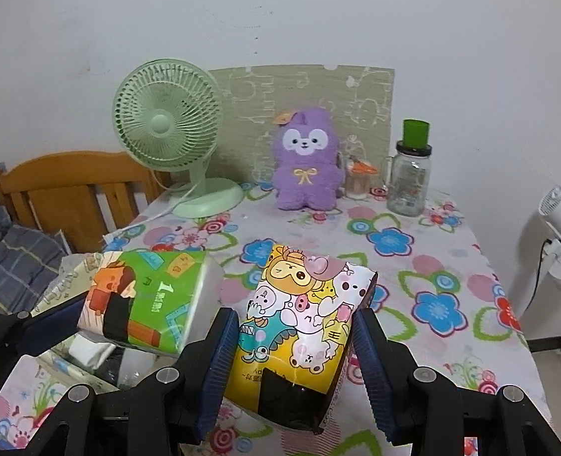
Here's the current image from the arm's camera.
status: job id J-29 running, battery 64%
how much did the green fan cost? i can't tell the fan's price from a photo.
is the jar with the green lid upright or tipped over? upright
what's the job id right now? it's J-29
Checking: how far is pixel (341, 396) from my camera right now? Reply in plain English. Pixel (341, 396) has a depth from the camera of 10.9 inches.
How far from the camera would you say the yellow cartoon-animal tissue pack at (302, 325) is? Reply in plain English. Seen from the camera, the yellow cartoon-animal tissue pack at (302, 325) lies at a depth of 4.6 inches.
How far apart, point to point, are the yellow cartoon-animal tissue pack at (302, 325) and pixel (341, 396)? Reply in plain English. The real-world distance between the yellow cartoon-animal tissue pack at (302, 325) and pixel (341, 396) is approximately 8.5 inches.
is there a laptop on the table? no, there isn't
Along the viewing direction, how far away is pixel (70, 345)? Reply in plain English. From where the picture was taken, pixel (70, 345) is about 11.7 inches away.
